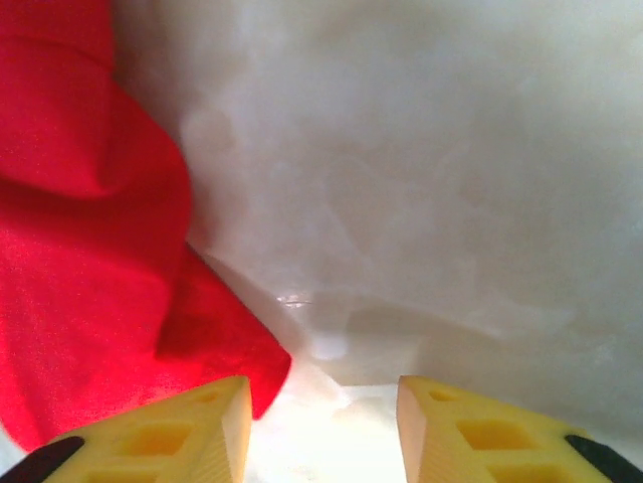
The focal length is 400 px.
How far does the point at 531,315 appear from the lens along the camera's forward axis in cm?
8.2

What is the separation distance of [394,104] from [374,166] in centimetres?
1.3

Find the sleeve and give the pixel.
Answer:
[80,252]

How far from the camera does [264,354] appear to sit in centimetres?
10.9

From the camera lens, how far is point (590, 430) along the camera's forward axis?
0.09 meters

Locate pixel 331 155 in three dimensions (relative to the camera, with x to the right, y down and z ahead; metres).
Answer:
(0.002, -0.019, 0.085)

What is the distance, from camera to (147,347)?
0.350 ft

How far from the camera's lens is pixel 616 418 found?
84 mm

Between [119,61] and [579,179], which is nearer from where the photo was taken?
[579,179]

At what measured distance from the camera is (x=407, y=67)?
0.242ft

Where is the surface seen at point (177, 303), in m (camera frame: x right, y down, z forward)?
(-0.039, 0.016, 0.107)

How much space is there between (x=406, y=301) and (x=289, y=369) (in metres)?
0.04

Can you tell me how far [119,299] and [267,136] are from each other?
0.188 ft

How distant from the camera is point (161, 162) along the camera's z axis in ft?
0.31

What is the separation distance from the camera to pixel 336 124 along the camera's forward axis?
0.271 feet

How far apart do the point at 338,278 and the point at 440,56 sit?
52mm

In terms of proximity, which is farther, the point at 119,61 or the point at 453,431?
the point at 119,61

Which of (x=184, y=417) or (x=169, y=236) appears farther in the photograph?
(x=169, y=236)
